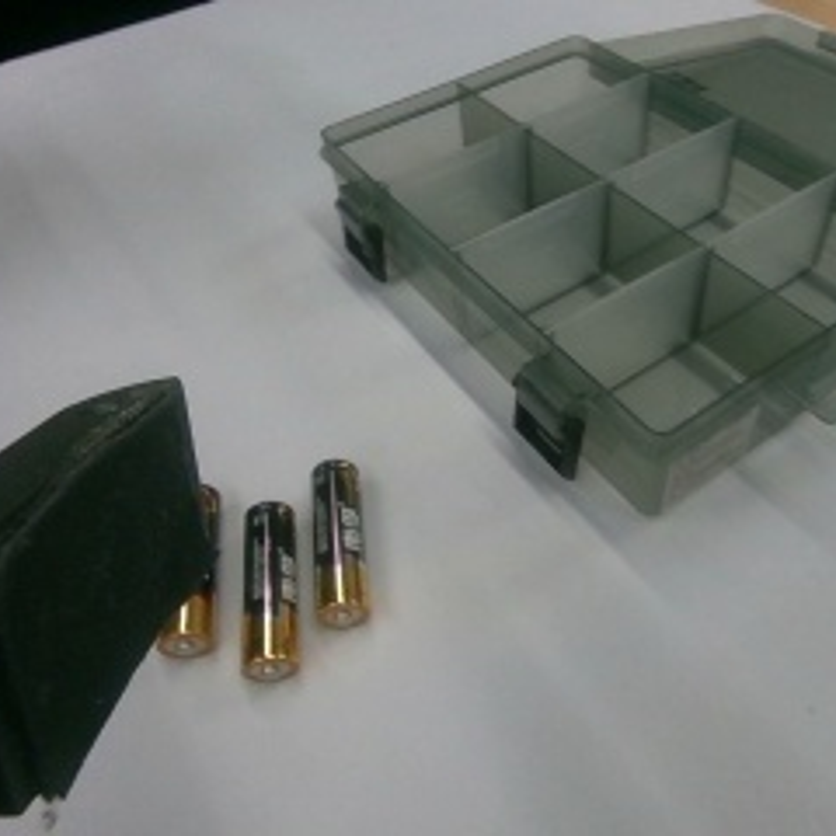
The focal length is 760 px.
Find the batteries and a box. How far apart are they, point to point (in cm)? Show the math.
Batteries: pixel (273, 583), depth ~ 20.2 cm
Box: pixel (635, 245), depth ~ 26.7 cm
Difference in the image plane ~ 15.0 cm
Depth difference = 26.7 - 20.2 = 6.5 cm
Straight-line distance = sqrt(difference in the image plane**2 + depth difference**2) = sqrt(15.0**2 + 6.5**2) = 16.3 cm
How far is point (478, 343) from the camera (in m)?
0.26
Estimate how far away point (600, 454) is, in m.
0.22
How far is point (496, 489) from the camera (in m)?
0.23
